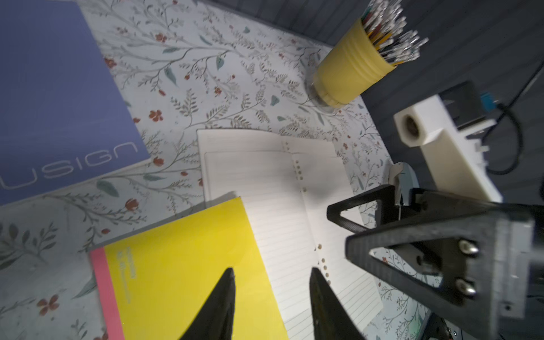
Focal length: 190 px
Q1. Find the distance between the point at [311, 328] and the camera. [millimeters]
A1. 261 mm

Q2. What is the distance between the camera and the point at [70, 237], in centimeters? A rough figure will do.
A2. 17 cm

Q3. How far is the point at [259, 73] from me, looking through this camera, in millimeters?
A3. 391 mm

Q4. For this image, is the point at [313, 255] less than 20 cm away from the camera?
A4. nope

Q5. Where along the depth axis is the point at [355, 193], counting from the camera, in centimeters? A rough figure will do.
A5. 43 cm

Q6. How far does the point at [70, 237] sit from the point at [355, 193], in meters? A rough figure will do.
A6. 0.45 m

